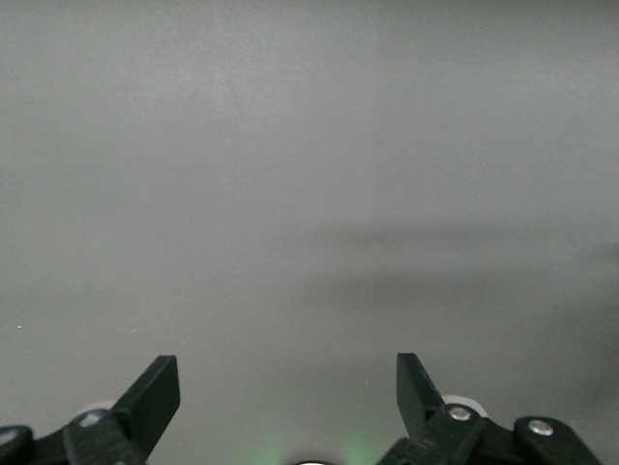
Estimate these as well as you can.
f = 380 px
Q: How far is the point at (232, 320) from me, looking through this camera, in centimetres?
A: 60 cm
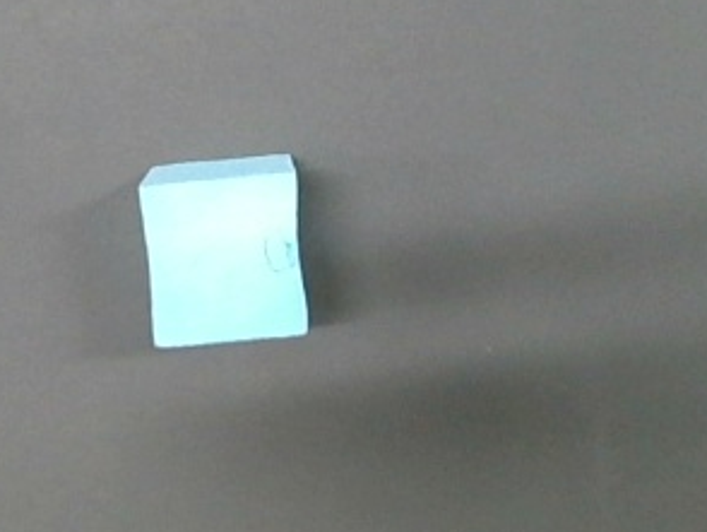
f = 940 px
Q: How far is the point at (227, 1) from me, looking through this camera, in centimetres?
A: 38 cm
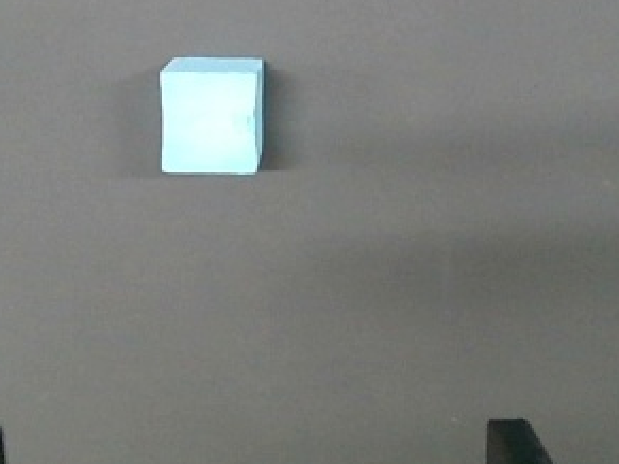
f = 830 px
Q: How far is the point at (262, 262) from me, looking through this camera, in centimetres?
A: 58 cm
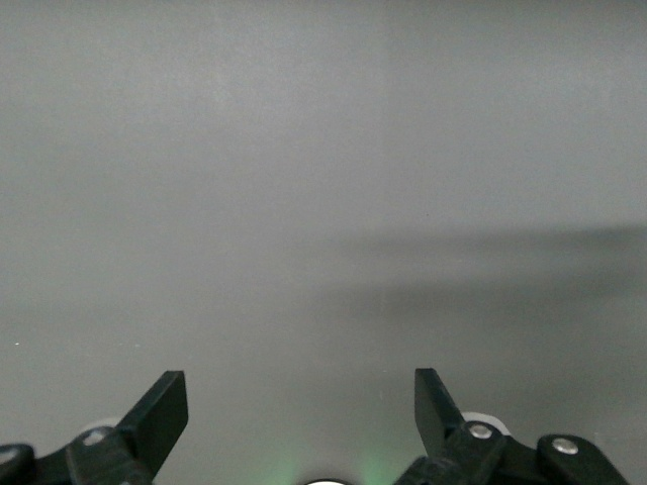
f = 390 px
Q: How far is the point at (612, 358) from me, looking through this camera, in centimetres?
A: 60 cm
